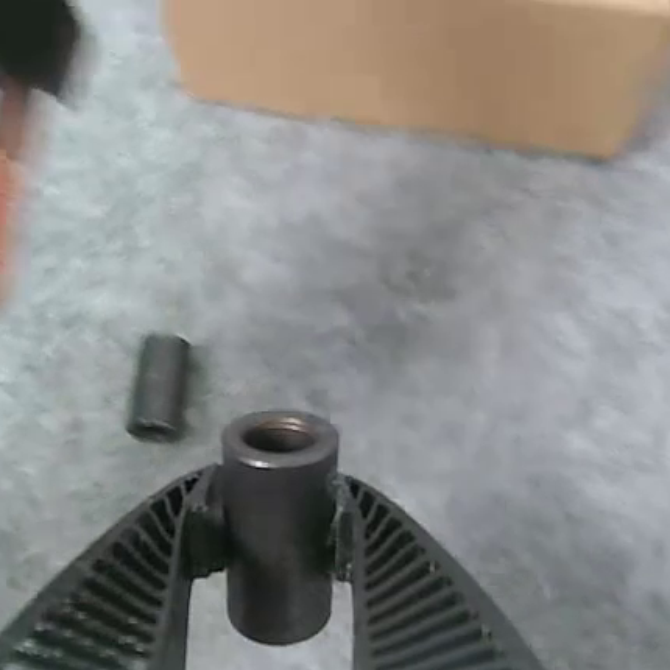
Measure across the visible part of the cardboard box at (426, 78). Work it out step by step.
Actual size ≈ 18.4 cm
Endpoints: (181, 78), (661, 78)
Size in pixels = 661 - 181 = 480 px
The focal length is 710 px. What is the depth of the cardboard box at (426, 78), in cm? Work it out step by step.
Distance from the camera = focal length * actual size / size in pixels = 710 * 18.4 / 480 = 27.2 cm
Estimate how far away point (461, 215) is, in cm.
27.4
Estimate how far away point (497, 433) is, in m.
0.23
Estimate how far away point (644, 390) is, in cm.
23.7
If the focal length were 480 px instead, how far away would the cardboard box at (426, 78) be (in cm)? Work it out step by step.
Distance from the camera = focal length * actual size / size in pixels = 480 * 18.4 / 480 = 18.4 cm
